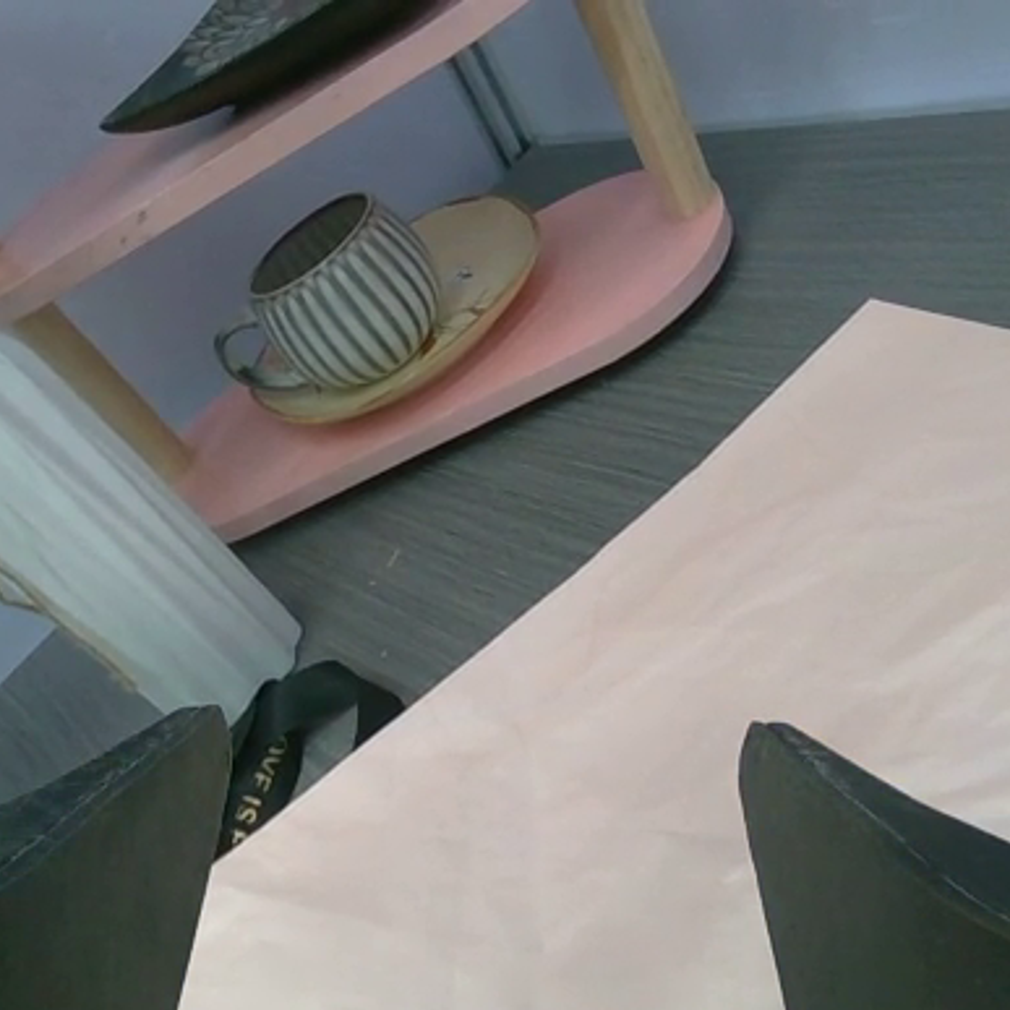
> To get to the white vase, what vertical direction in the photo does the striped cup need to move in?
Down.
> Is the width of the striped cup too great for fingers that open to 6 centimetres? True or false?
True.
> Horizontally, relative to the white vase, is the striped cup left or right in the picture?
Right.
